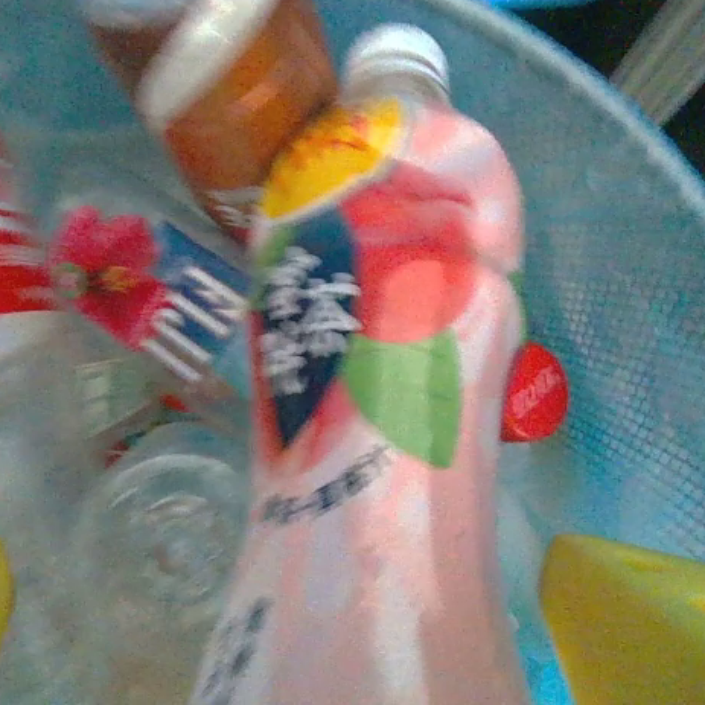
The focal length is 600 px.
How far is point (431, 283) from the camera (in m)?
0.11
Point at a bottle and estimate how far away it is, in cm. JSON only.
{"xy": [221, 61], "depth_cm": 14.3}
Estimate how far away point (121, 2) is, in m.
0.14
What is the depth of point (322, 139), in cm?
13.9
